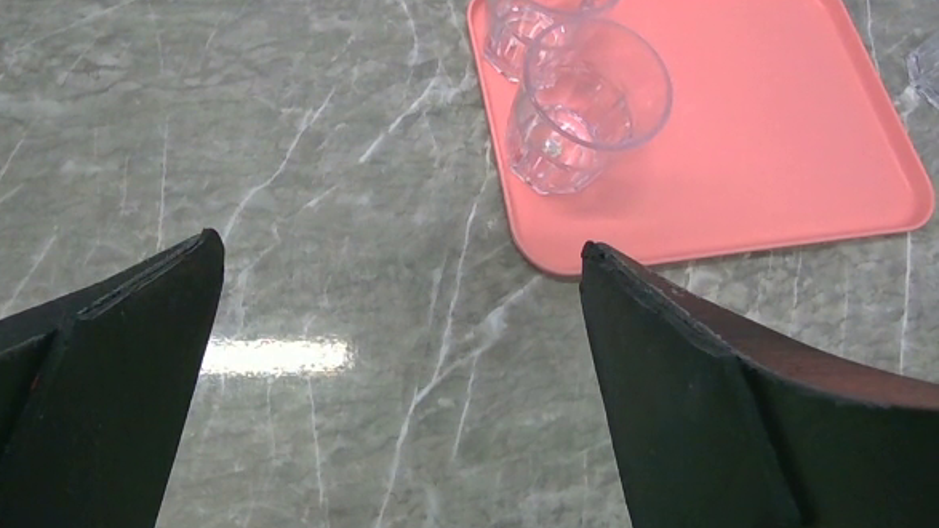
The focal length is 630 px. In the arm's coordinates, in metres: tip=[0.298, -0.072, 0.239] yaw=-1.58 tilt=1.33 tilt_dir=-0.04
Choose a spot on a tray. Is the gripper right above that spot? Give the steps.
Tray: at (784, 149)
Spot straight below the gripper: (361, 380)
Gap right in the picture ≈ 0.290 m
Gap up in the picture ≈ 0.165 m
Picture right, in the arm's axes = (cos(yaw), sin(yaw)) = (cos(-1.58), sin(-1.58)) = (-0.009, -1.000)
Picture up, in the arm's axes = (-sin(yaw), cos(yaw)) = (1.000, -0.009)
Move = gap right × picture right + gap up × picture up = 0.290 × (-0.009, -1.000) + 0.165 × (1.000, -0.009) = (0.162, -0.291) m
Target = tip + move = (0.298, -0.072) + (0.162, -0.291) = (0.460, -0.363) m
Distance to move = √(0.162² + (-0.291)²) = 0.333 m
Lined up (within 0.02 m)? 0.333 ≥ 0.02, so no
